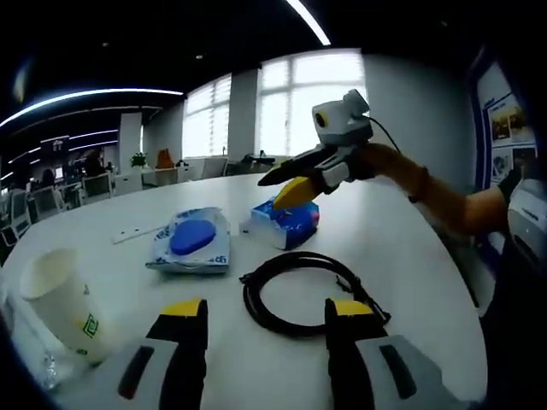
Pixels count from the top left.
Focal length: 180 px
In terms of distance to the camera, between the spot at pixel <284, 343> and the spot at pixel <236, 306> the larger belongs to the spot at pixel <236, 306>.
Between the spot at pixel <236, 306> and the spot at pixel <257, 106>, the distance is 2.85 metres.
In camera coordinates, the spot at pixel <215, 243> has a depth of 0.25 metres.
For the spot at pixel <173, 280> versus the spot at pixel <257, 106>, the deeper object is the spot at pixel <257, 106>.
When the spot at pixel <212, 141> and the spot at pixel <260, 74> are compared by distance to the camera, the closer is the spot at pixel <260, 74>.
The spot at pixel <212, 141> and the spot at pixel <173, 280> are 3.42 metres apart.
